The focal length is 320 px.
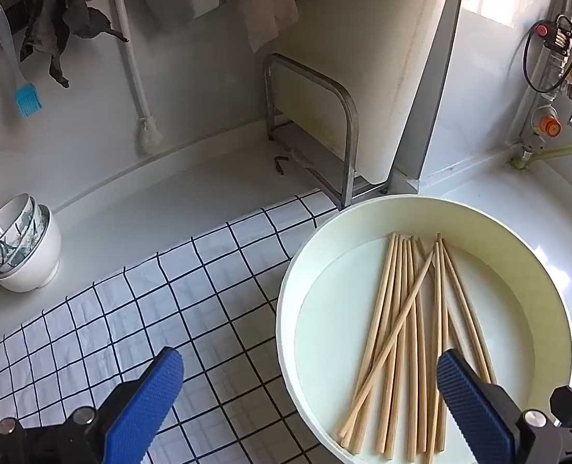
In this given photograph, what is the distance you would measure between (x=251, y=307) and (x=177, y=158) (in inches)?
11.28

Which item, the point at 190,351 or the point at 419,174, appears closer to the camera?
the point at 190,351

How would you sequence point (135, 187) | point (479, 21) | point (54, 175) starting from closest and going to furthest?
point (479, 21), point (54, 175), point (135, 187)

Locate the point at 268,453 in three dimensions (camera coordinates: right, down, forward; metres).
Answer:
(-0.019, 0.197, 0.234)

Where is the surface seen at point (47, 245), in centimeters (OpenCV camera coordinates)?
(-32.0, 0.8, 33.5)

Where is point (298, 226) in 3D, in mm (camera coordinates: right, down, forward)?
(15, -7, 376)

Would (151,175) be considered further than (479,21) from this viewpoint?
Yes

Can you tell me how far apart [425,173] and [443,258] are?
0.442 feet

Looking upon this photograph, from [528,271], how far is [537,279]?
0.01 meters

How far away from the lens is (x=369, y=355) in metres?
0.26

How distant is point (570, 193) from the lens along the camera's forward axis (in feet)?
1.32

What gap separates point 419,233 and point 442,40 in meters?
0.22

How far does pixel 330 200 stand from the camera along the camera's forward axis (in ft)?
1.28

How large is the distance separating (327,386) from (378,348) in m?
0.06

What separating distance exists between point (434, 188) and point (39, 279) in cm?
57.1

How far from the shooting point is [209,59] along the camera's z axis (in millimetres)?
404

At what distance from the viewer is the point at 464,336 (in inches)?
10.49

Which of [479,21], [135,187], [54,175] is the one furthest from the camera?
[135,187]

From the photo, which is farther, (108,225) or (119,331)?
(108,225)

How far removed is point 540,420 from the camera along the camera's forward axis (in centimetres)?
5.1

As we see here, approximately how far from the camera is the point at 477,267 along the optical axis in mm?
319

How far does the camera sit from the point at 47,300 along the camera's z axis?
35.6 cm

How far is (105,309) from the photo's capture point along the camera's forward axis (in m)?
0.33
